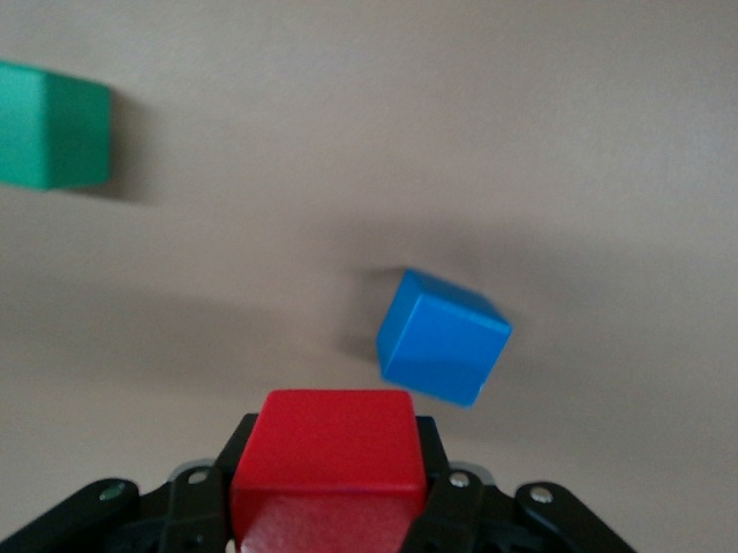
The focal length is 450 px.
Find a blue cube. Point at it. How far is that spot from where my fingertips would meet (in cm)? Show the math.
Where the fingertips would meet: at (342, 440), depth ≈ 16.4 cm
Blue cube: at (443, 338), depth ≈ 21.5 cm
Forward = object depth − fingertip depth = 21.5 − 16.4 = 5.1 cm
Right of the fingertips ≈ 4.5 cm
Down from the fingertips ≈ -3.1 cm
Total distance = √(forward² + right² + down²) = √(5.1² + 4.5² + (-3.1)²) = 7.5 cm
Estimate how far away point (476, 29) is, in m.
0.224
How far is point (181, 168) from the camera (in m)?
0.236
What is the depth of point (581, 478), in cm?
29.9
